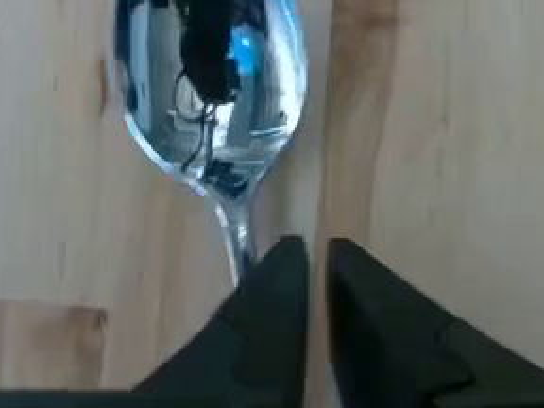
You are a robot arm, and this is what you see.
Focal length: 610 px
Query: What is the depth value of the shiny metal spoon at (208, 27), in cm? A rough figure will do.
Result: ~12 cm
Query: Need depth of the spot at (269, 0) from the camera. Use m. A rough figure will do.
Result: ~0.12 m
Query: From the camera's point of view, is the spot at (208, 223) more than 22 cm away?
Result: Nope
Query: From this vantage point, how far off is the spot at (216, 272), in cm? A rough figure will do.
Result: ~15 cm
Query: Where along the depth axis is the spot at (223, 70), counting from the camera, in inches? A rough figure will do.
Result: ~5 in
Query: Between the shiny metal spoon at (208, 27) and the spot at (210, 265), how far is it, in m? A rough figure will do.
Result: ~0.06 m
